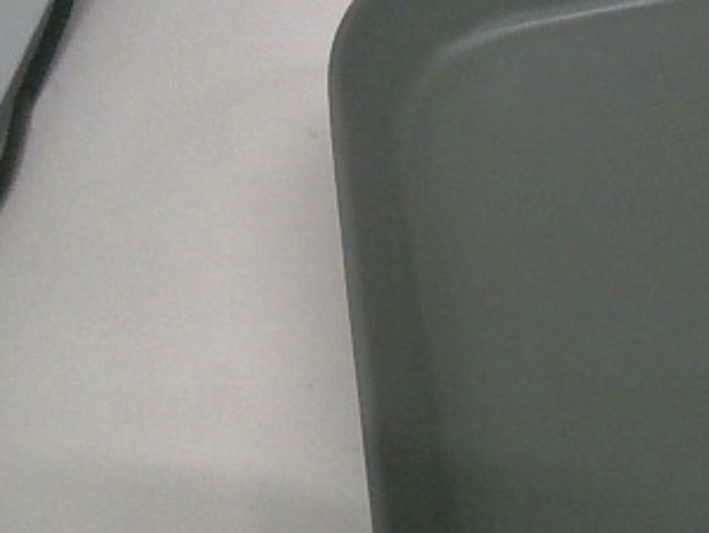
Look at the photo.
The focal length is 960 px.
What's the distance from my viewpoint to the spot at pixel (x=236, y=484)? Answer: 16.6 centimeters
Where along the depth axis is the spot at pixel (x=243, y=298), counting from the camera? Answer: 18.8 centimeters
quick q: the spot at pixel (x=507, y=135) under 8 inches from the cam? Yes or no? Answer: yes
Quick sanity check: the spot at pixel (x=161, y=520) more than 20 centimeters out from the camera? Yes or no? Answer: no
